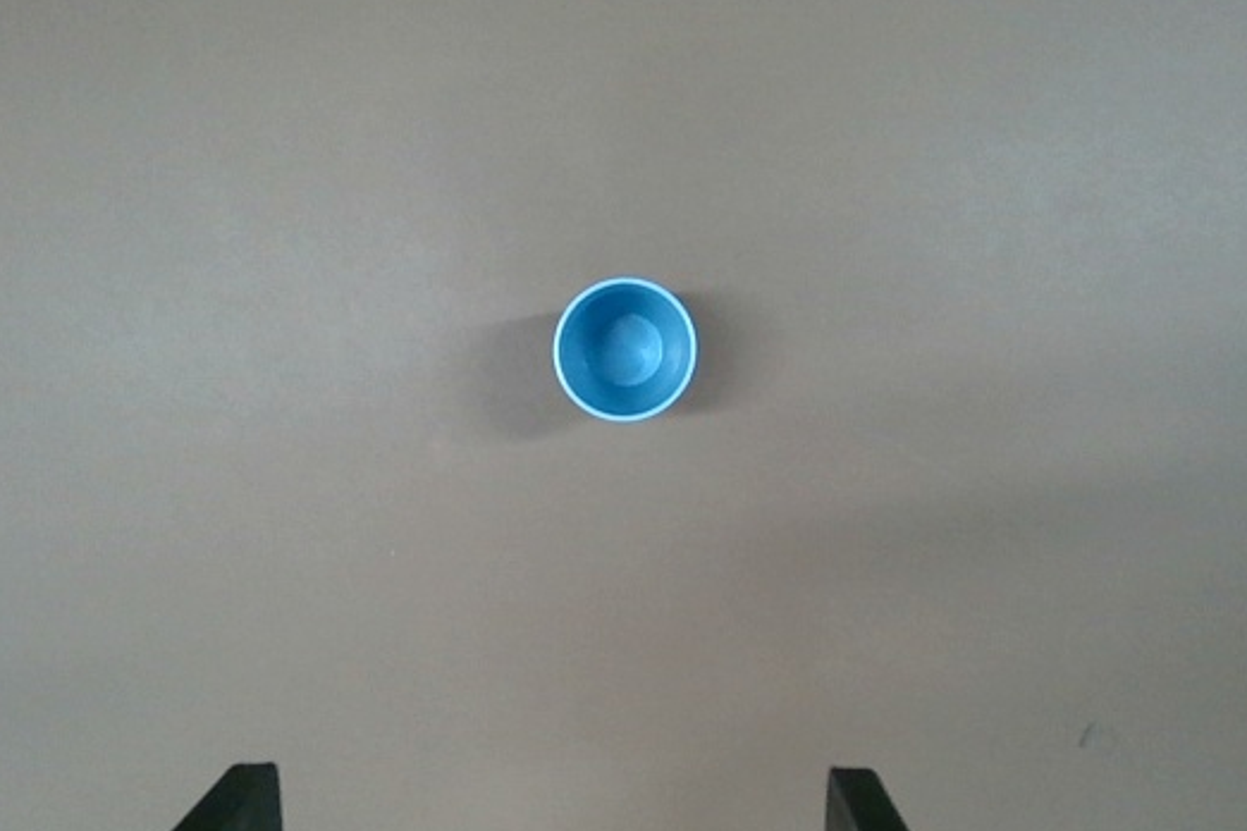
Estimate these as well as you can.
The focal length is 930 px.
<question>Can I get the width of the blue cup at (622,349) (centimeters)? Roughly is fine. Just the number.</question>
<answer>9</answer>
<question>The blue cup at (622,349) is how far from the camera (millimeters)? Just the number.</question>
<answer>594</answer>
